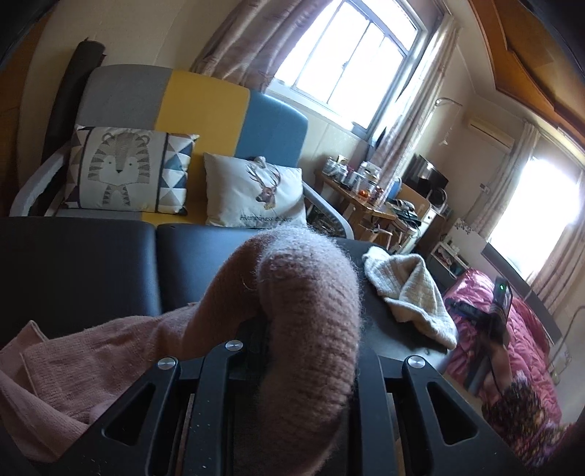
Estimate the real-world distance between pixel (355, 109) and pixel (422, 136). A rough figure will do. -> 40 inches
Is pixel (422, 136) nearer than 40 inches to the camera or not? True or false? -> False
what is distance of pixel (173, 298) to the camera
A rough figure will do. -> 12 inches
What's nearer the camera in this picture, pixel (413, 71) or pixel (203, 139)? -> Pixel (203, 139)
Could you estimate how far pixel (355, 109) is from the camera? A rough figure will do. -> 58 inches
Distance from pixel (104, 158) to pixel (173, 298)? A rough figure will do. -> 25 inches
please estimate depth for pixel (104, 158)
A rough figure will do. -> 21 inches
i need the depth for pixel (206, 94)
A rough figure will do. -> 29 inches
